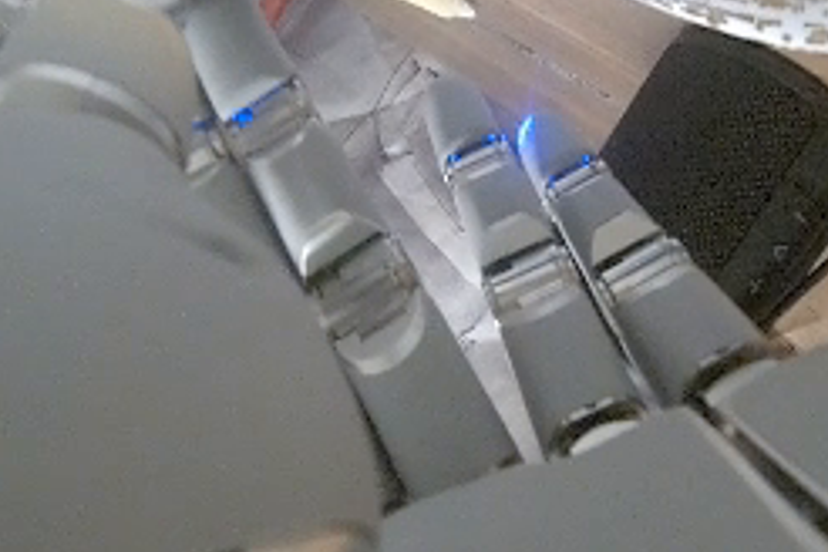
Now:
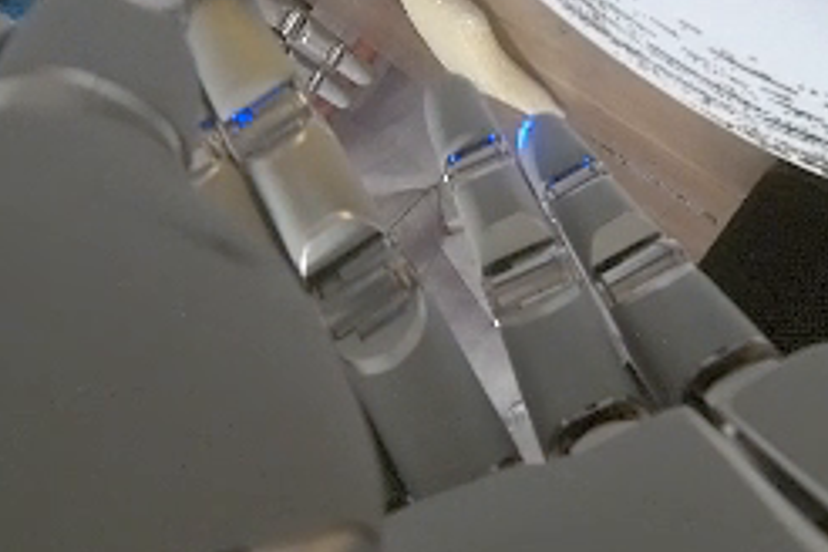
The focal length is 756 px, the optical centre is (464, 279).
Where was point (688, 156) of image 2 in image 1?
[599, 42]
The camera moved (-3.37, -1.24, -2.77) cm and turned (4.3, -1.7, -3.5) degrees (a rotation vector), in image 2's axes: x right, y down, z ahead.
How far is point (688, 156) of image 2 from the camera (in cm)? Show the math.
Same point in image 1: (599, 42)
Lens distortion: small, but non-square pixels can throw off triangulation
Estimated depth: about 36.0 cm
